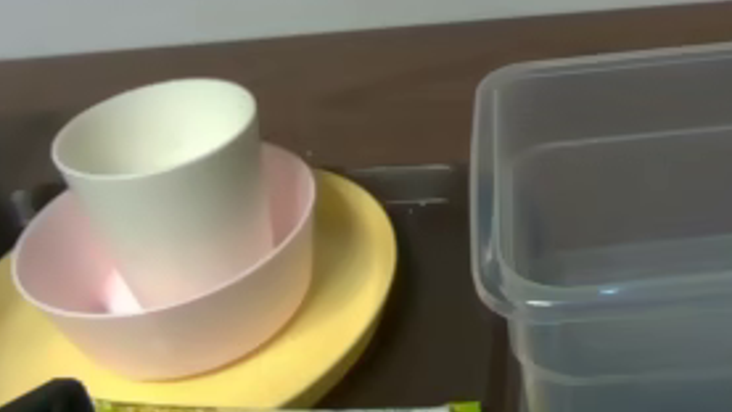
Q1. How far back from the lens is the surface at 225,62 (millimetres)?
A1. 620 millimetres or so.

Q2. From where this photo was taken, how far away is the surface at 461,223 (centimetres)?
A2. Approximately 40.5 centimetres.

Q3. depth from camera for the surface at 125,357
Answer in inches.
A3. I'd estimate 13.4 inches.

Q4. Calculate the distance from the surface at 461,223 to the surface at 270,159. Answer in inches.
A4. Around 3.6 inches, point to point.

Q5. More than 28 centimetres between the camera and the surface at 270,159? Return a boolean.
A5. True

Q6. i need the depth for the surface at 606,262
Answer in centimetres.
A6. Estimated at 34.6 centimetres.

